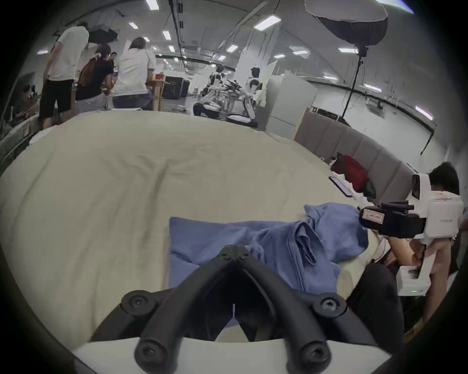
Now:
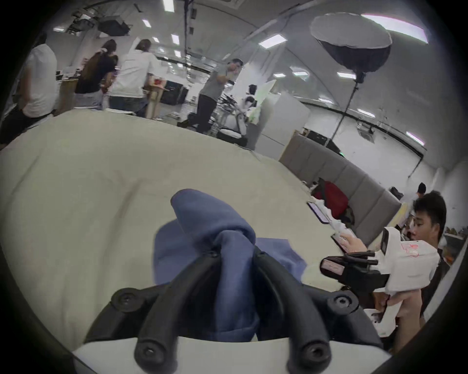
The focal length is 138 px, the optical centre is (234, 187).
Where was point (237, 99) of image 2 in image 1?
[241, 84]
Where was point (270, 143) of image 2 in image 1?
[280, 125]
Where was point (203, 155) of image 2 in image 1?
[222, 138]
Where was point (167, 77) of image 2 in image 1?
[165, 73]
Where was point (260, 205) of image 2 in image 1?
[288, 179]
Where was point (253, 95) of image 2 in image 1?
[257, 78]
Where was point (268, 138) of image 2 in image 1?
[277, 119]
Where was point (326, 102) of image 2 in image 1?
[332, 79]
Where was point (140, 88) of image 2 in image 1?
[143, 84]
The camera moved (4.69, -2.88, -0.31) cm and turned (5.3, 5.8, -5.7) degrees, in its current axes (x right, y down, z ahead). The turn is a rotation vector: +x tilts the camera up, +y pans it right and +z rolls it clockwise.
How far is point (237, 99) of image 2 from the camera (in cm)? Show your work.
In image 1: (241, 84)
Lens distortion: too large to triangulate
Estimated depth ≈ 250.7 cm
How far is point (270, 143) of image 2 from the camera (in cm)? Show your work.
In image 1: (280, 125)
Lens distortion: too large to triangulate
Estimated depth ≈ 324.1 cm
